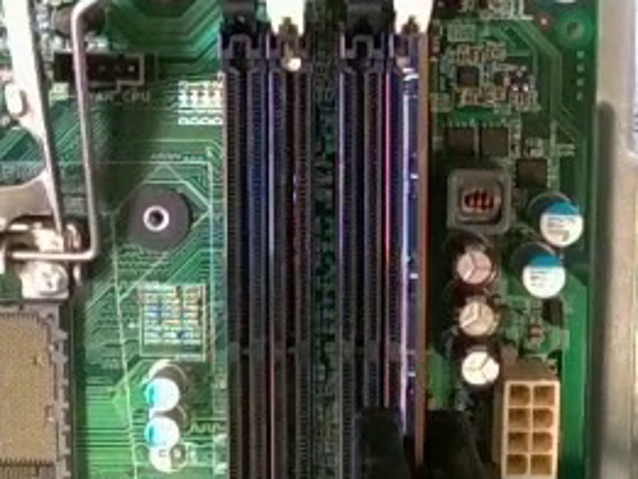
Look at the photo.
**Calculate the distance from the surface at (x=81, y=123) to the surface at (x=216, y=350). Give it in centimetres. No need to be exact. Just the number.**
5

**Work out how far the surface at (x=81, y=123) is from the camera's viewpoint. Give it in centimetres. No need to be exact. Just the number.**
16

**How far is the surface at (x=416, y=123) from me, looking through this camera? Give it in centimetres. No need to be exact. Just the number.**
16

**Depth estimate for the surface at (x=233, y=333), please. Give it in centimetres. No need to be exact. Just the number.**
17

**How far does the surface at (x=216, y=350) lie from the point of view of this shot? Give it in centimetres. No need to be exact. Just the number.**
18

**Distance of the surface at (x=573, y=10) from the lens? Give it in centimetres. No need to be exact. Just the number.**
17

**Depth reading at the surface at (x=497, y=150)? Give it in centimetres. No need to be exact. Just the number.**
17

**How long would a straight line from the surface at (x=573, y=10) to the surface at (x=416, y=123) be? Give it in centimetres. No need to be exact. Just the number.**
4

